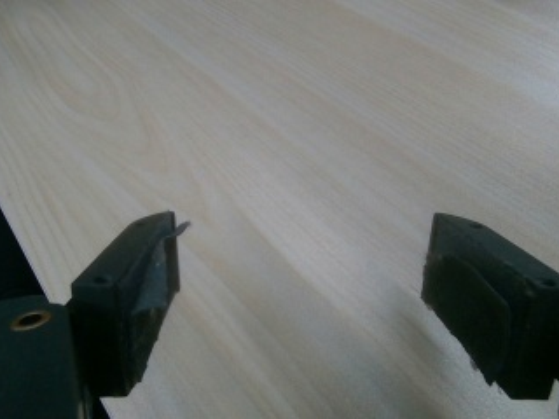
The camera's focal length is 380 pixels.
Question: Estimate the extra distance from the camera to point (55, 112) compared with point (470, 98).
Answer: Approx. 1.0 in.

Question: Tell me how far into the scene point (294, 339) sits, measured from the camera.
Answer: Approx. 4.7 in.

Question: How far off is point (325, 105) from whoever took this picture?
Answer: Approx. 6.5 in.

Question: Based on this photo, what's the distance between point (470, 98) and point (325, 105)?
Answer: Approx. 2.3 in.

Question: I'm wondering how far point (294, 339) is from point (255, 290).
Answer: Approx. 0.8 in.

